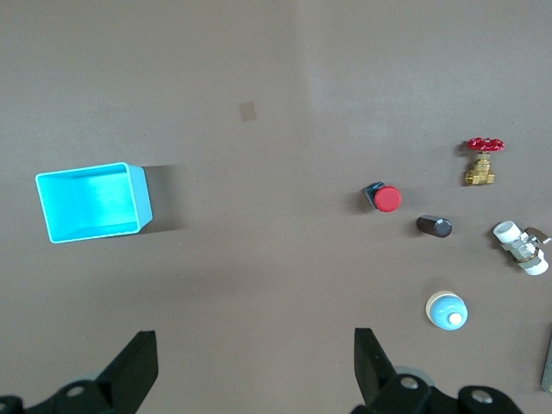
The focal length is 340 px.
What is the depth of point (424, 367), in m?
0.605
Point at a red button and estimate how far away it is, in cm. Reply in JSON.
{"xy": [388, 198], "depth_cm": 48.5}
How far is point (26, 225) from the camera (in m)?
0.582
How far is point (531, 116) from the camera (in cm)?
53.4
